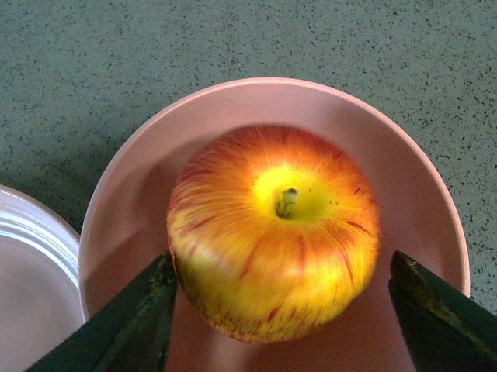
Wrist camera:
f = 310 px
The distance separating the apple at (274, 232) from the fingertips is 1.8 cm.
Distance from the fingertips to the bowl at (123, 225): 5.8 cm.
